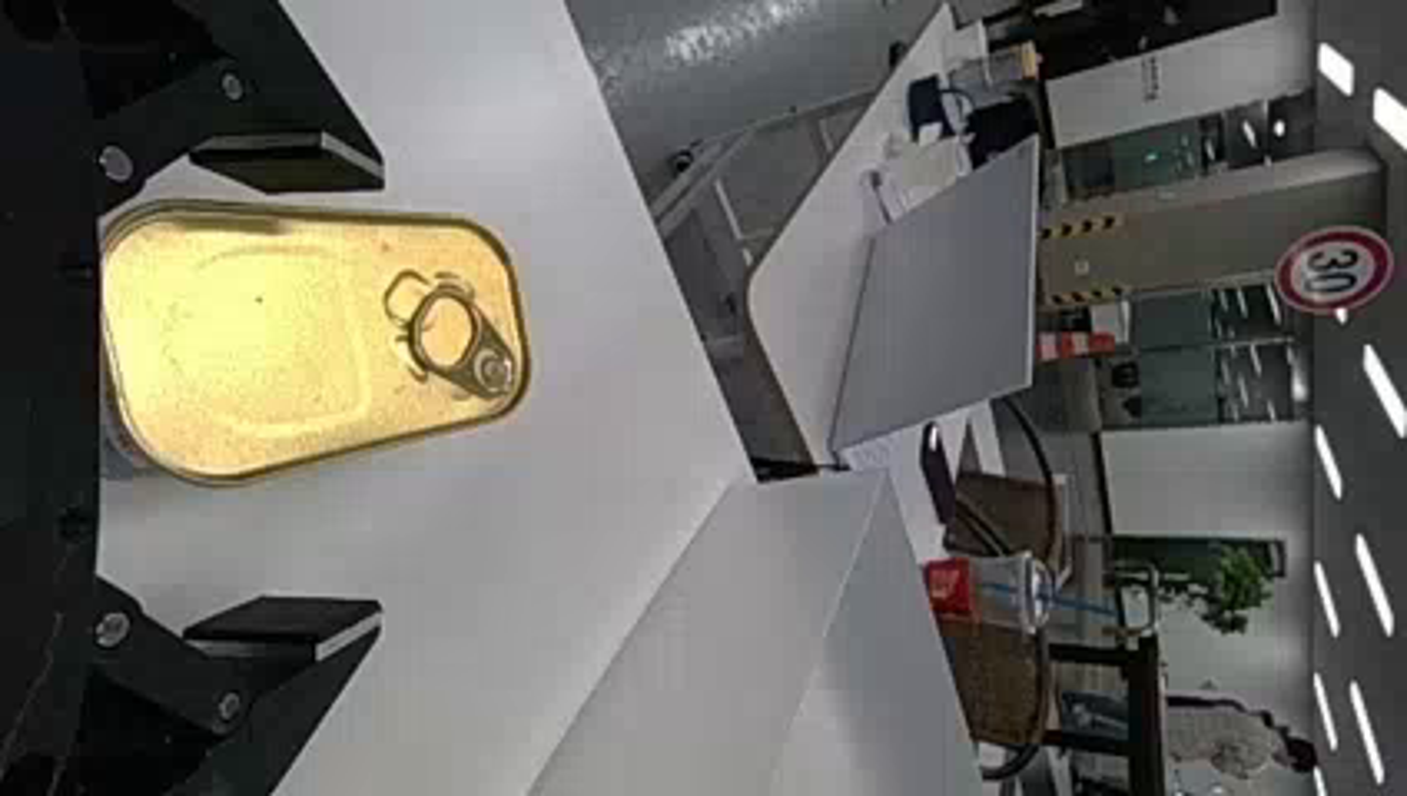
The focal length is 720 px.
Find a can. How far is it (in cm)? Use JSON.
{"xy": [313, 339], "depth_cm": 15.7}
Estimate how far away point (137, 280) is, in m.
0.130
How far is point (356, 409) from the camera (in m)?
0.164
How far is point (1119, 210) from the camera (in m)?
6.988
